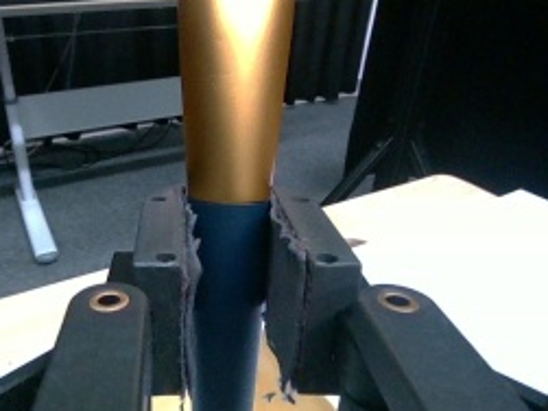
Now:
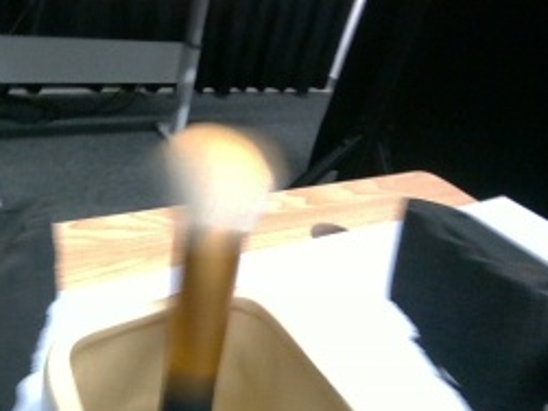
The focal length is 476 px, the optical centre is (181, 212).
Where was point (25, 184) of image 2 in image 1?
[76, 226]
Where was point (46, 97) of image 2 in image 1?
[86, 141]
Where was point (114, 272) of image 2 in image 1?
hidden
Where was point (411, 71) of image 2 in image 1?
[433, 67]
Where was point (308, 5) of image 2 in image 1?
[326, 15]
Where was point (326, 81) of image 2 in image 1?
[355, 84]
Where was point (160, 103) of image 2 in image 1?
hidden
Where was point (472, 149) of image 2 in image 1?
[507, 136]
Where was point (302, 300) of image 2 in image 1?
hidden
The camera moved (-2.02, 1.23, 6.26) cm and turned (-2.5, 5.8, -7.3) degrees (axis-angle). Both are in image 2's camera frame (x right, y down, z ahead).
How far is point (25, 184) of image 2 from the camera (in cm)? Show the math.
In image 1: (76, 226)
Lens distortion: small
With the camera's turn undone = (76, 226) rotated by (2.5, -5.8, 7.3) degrees = (25, 188)
Parallax in y = 188 − 184 = 4 px, too small to triangulate
Depth ≈ 149.5 cm
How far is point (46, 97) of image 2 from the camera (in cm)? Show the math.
In image 1: (86, 141)
Lens distortion: small
With the camera's turn undone = (86, 141) rotated by (2.5, -5.8, 7.3) degrees = (45, 103)
Parallax in y = 103 − 97 = 6 px, too small to triangulate
Depth ≈ 203.4 cm
